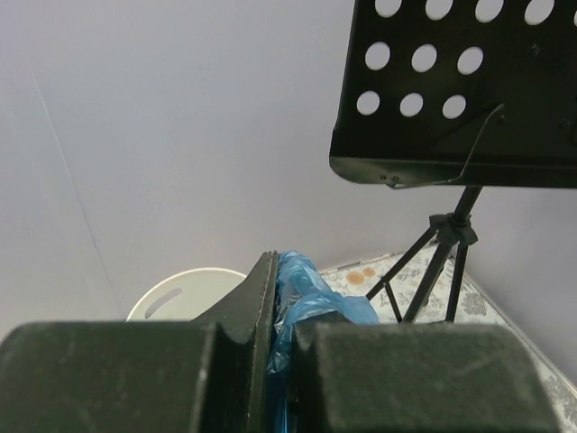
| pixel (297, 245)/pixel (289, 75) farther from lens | pixel (297, 245) |
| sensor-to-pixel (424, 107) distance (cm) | 34 |
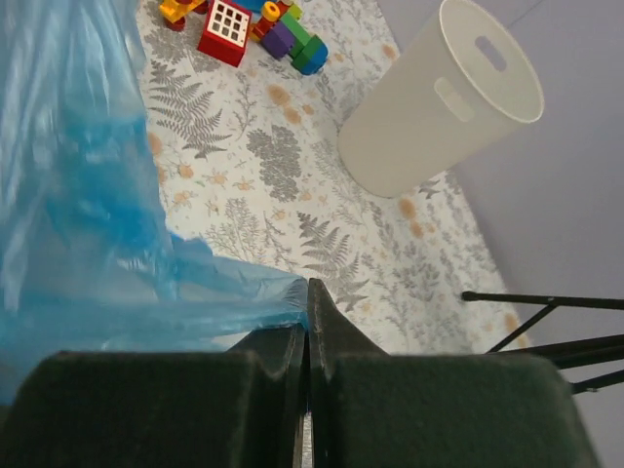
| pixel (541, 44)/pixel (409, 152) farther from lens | pixel (541, 44) |
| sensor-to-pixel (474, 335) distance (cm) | 64 |
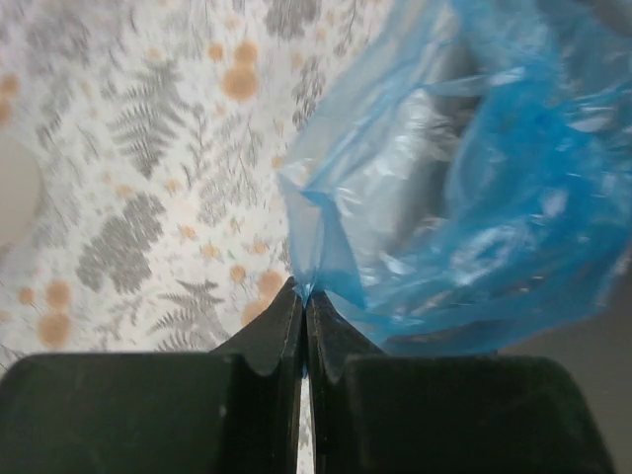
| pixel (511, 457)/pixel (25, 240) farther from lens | pixel (25, 240) |
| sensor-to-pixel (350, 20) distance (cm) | 49 |
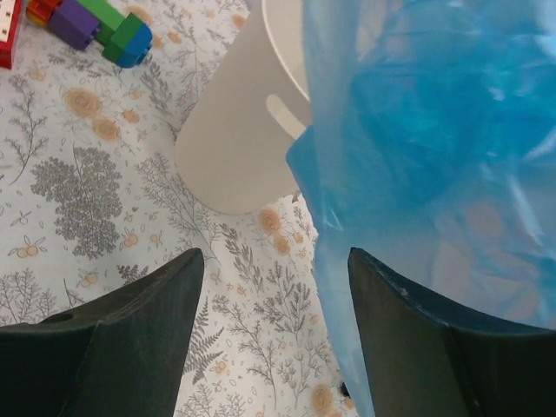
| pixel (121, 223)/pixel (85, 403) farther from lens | pixel (121, 223) |
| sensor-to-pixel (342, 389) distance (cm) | 50 |
